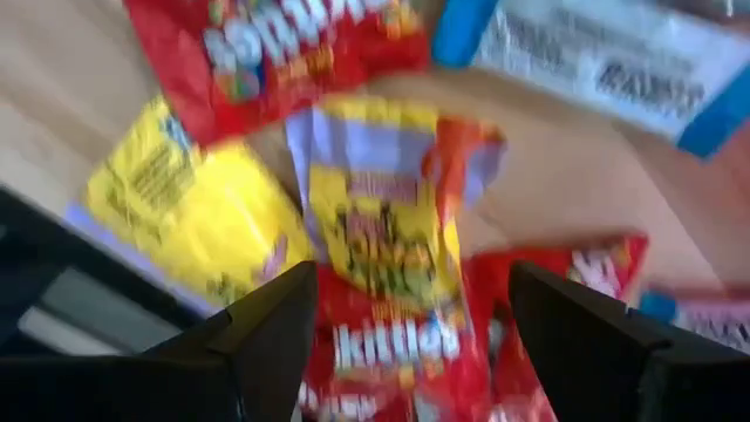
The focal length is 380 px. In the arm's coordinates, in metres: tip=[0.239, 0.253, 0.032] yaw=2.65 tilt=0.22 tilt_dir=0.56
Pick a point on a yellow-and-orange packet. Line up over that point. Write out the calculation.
Yellow-and-orange packet: at (381, 223)
Going straight down, the gripper lands at: (420, 253)
Error right in the image ≈ -0.013 m
Error up in the image ≈ 0.007 m
Image right, in the arm's axes = (cos(yaw), sin(yaw)) = (cos(2.65), sin(2.65)) = (-0.882, 0.472)
Image up, in the arm's axes = (-sin(yaw), cos(yaw)) = (-0.472, -0.882)
Move = error right × image right + error up × image up = -0.013 × (-0.882, 0.472) + 0.007 × (-0.472, -0.882) = (0.008, -0.012) m
Goal = tip + move = (0.239, 0.253) + (0.008, -0.012) = (0.247, 0.241) m
Distance to move = √(0.008² + (-0.012)²) = 0.014 m
Lined up before moving (within 0.02 m)? 0.014 < 0.02, so yes
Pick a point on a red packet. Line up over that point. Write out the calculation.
Red packet: at (399, 352)
Going straight down, the gripper lands at: (420, 253)
Error right in the image ≈ -0.005 m
Error up in the image ≈ -0.050 m
Image right, in the arm's axes = (cos(yaw), sin(yaw)) = (cos(2.65), sin(2.65)) = (-0.882, 0.472)
Image up, in the arm's axes = (-sin(yaw), cos(yaw)) = (-0.472, -0.882)
Move = error right × image right + error up × image up = -0.005 × (-0.882, 0.472) + (-0.050) × (-0.472, -0.882) = (0.028, 0.042) m
Goal = tip + move = (0.239, 0.253) + (0.028, 0.042) = (0.267, 0.295) m
Distance to move = √(0.028² + 0.042²) = 0.050 m
Lined up before moving (within 0.02 m)? 0.050 ≥ 0.02, so no
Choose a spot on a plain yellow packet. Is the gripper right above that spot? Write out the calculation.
Plain yellow packet: at (193, 217)
Going straight down, the gripper lands at: (420, 253)
Error right in the image ≈ -0.079 m
Error up in the image ≈ 0.002 m
Image right, in the arm's axes = (cos(yaw), sin(yaw)) = (cos(2.65), sin(2.65)) = (-0.882, 0.472)
Image up, in the arm's axes = (-sin(yaw), cos(yaw)) = (-0.472, -0.882)
Move = error right × image right + error up × image up = -0.079 × (-0.882, 0.472) + 0.002 × (-0.472, -0.882) = (0.069, -0.039) m
Goal = tip + move = (0.239, 0.253) + (0.069, -0.039) = (0.308, 0.214) m
Distance to move = √(0.069² + (-0.039)²) = 0.079 m
Lined up (within 0.02 m)? 0.079 ≥ 0.02, so no
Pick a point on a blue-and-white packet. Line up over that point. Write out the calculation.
Blue-and-white packet: at (609, 53)
Going straight down, the gripper lands at: (420, 253)
Error right in the image ≈ 0.047 m
Error up in the image ≈ 0.056 m
Image right, in the arm's axes = (cos(yaw), sin(yaw)) = (cos(2.65), sin(2.65)) = (-0.882, 0.472)
Image up, in the arm's axes = (-sin(yaw), cos(yaw)) = (-0.472, -0.882)
Move = error right × image right + error up × image up = 0.047 × (-0.882, 0.472) + 0.056 × (-0.472, -0.882) = (-0.068, -0.027) m
Goal = tip + move = (0.239, 0.253) + (-0.068, -0.027) = (0.171, 0.226) m
Distance to move = √((-0.068)² + (-0.027)²) = 0.073 m
Lined up before moving (within 0.02 m)? 0.073 ≥ 0.02, so no
